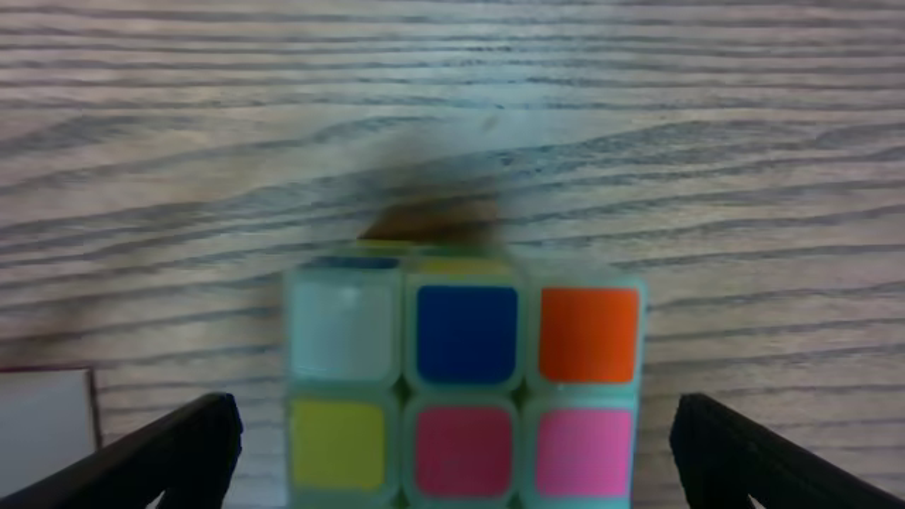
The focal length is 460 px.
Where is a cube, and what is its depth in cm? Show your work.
Location: (464, 375)
Edge pixels: (417, 335), (515, 335)
Size in pixels = 515 − 417 = 98 px
Real size ≈ 1.5 cm
Depth = focal length × real size ÷ size in pixels = 460 × 1.5 ÷ 98 = 7.0 cm
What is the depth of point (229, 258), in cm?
12.5
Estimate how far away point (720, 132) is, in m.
0.122
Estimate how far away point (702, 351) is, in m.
0.129
